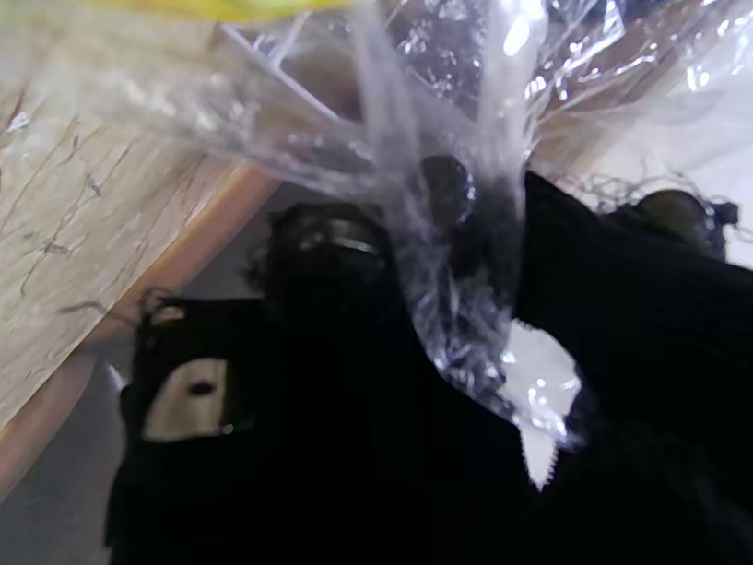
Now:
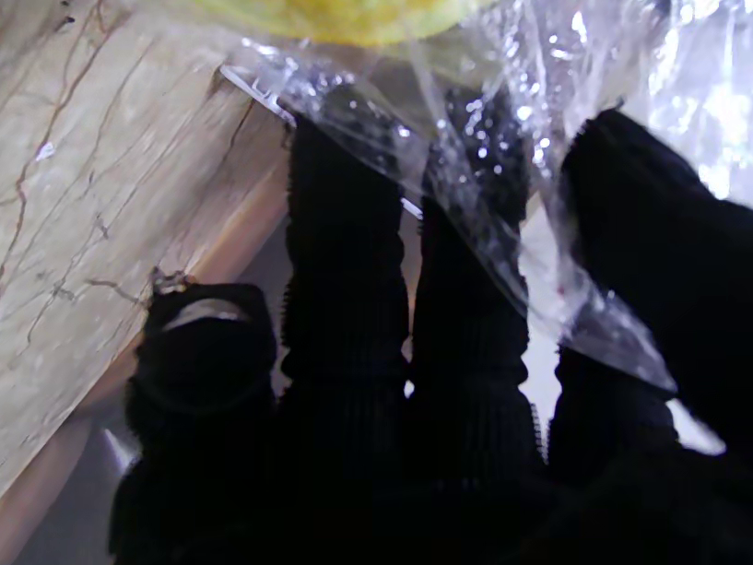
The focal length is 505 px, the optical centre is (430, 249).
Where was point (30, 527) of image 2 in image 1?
[36, 453]
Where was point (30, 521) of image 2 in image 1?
[36, 447]
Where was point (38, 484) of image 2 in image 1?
[43, 413]
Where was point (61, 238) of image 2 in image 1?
[47, 200]
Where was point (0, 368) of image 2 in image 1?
out of view
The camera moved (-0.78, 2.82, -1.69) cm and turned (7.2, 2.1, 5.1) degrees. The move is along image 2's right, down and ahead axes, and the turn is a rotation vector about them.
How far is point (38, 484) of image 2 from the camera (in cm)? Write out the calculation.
Same point in image 1: (43, 413)
Lens distortion: small
Corrected for the turn = (43, 413) rotated by (-7.2, -2.1, -5.1) degrees = (10, 531)
Shift in y = 531 - 484 = 47 px
Pixels from centre = 531 - 249 = 282 px
Depth = (focal length * move down - pixels from centre * move ahead) / shift = (505 * 2.82 - 282 * (-1.69)) / 47 = (1424.1 - (-476.58)) / 47 = 1900.68 / 47 = 40.4 cm
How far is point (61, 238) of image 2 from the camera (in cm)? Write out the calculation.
Same point in image 1: (47, 200)
Lens distortion: small
Corrected for the turn = (47, 200) rotated by (-7.2, -2.1, -5.1) degrees = (17, 299)
Shift in y = 299 - 238 = 61 px
Pixels from centre = 299 - 249 = 50 px
Depth = (focal length * move down - pixels from centre * move ahead) / shift = (505 * 2.82 - 50 * (-1.69)) / 61 = (1424.1 - (-84.5)) / 61 = 1508.6 / 61 = 24.7 cm
